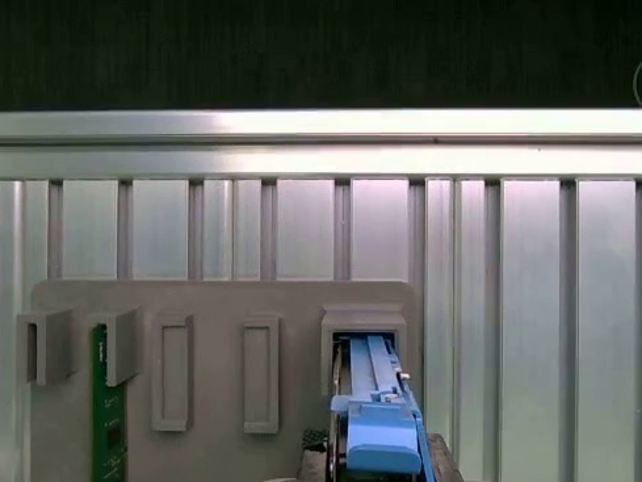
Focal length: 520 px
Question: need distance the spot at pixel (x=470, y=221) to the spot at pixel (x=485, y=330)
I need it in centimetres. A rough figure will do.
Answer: 6 cm

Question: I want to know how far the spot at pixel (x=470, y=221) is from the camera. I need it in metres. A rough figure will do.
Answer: 0.27 m

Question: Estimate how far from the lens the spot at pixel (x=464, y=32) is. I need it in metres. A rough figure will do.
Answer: 1.04 m

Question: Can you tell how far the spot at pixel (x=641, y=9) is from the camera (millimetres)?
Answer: 1026 mm

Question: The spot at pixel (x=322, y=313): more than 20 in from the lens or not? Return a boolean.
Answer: false

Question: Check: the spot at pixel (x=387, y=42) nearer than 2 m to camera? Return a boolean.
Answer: true

